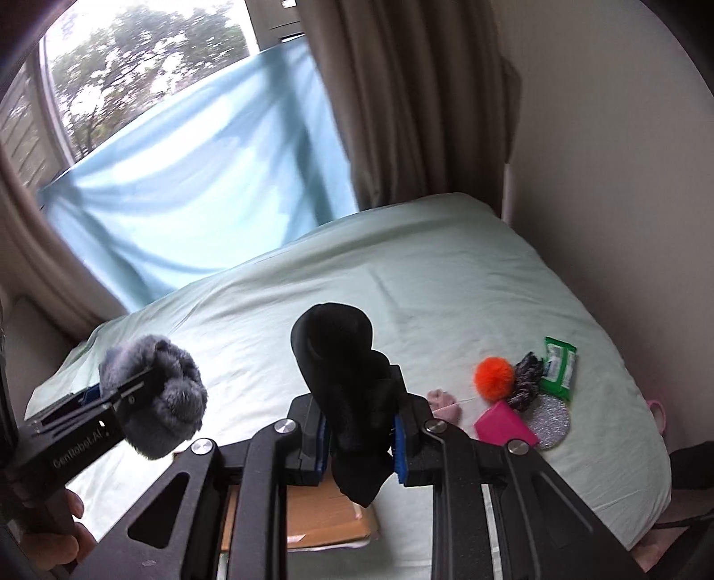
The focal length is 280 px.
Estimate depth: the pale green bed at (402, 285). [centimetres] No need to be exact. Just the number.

61

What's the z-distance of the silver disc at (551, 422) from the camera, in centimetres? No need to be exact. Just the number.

33

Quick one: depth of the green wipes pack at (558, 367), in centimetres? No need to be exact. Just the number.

37

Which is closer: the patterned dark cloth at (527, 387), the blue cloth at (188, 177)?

patterned dark cloth

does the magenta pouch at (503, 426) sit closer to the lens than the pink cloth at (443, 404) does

yes

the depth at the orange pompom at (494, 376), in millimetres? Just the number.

388

